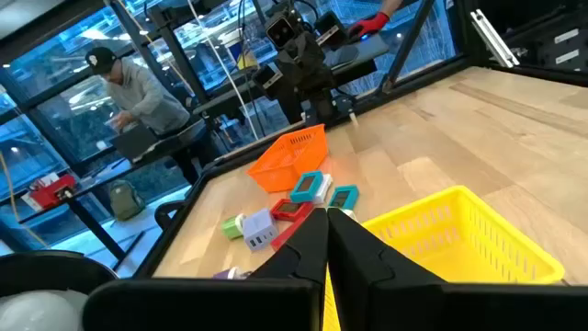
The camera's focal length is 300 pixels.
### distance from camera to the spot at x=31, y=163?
~12.4 feet.

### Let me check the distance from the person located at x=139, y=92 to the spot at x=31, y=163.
~9.4 feet.

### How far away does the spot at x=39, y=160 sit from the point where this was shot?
~12.4 feet.

